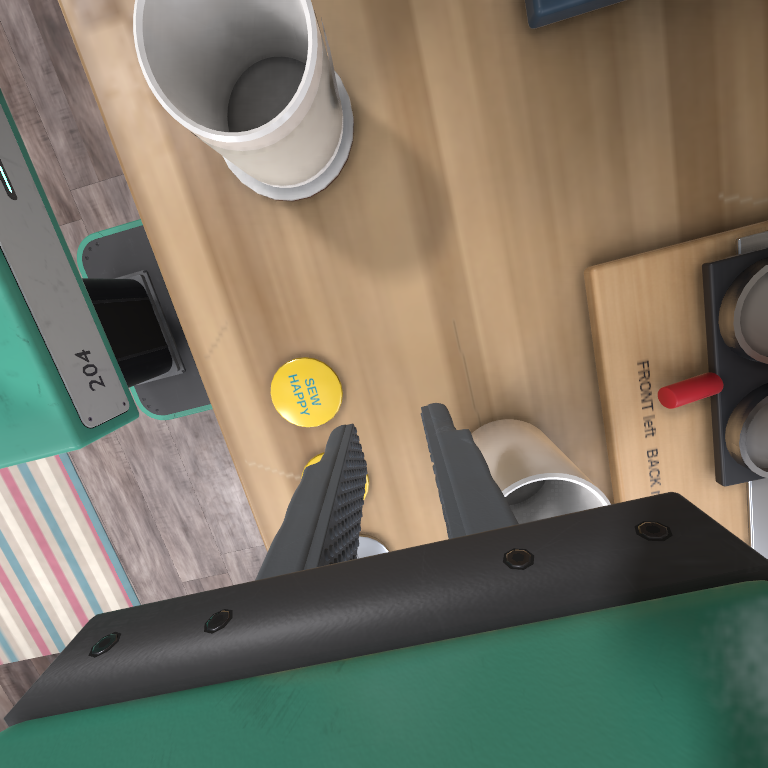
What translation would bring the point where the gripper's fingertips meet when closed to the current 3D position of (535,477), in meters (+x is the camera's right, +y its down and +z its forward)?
(0.081, 0.028, 0.042)

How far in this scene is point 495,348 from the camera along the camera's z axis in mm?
304

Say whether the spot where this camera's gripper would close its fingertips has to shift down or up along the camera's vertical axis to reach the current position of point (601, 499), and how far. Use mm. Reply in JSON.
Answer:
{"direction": "down", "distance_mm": 41}

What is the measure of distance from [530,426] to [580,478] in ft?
0.269

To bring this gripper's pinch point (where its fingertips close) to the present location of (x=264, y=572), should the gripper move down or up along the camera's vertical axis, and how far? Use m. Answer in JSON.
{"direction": "down", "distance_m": 0.019}

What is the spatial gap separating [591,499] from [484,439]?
0.078 metres

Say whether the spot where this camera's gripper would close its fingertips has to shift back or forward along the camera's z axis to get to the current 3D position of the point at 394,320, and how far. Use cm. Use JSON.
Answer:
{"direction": "forward", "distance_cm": 11.7}

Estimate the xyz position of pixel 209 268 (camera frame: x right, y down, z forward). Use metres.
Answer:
(-0.129, -0.085, 0.295)

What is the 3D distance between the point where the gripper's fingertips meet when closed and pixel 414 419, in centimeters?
13.7

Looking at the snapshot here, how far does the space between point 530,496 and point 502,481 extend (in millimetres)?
112

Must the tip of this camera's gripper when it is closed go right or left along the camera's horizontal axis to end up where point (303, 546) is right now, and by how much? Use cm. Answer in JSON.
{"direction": "left", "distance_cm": 2.4}

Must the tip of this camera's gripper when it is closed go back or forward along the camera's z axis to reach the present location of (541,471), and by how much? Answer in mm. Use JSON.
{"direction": "forward", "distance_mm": 44}

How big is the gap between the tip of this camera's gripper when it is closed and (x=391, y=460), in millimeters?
150

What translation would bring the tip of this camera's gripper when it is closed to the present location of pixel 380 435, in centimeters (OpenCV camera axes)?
(-0.7, 1.7, 14.0)

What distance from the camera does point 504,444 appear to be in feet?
0.894

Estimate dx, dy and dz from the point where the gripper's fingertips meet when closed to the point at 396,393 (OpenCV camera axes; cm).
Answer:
(0.6, -1.8, 13.1)

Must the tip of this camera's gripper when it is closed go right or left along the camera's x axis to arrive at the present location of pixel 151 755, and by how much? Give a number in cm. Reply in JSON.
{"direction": "left", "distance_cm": 3.2}

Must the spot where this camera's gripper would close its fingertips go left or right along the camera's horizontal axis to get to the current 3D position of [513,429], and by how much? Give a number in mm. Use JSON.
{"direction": "right", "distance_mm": 90}

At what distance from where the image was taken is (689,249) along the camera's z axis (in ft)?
0.881

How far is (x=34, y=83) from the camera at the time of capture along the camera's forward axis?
106.1cm
